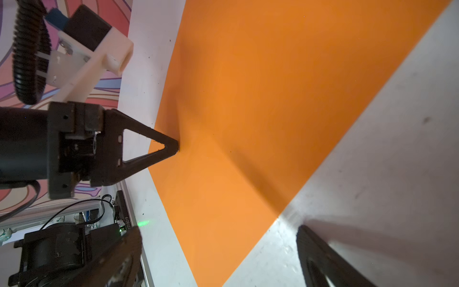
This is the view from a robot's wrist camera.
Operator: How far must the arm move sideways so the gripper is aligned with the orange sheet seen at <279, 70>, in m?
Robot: 0.038 m to the right
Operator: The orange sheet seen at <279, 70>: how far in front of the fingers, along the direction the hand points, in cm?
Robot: about 5.5 cm
